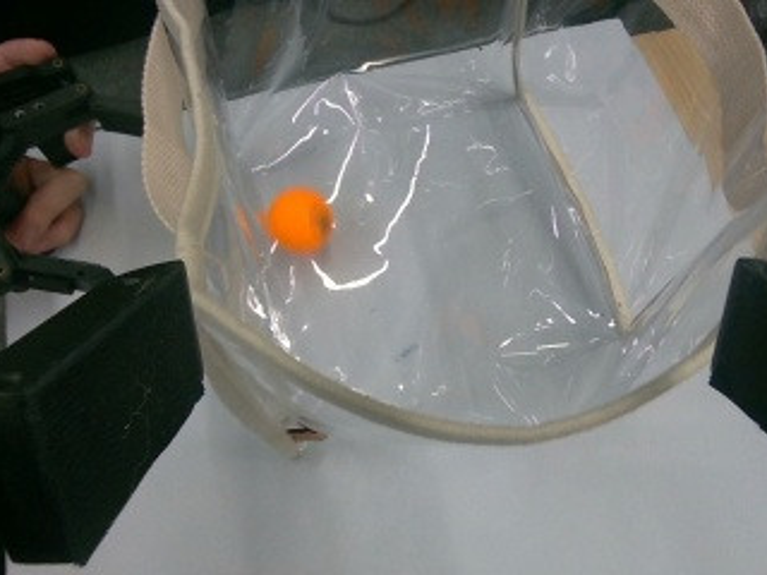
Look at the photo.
The ball less wide than 0.06 metres?
Options: Yes | No
Answer: Yes
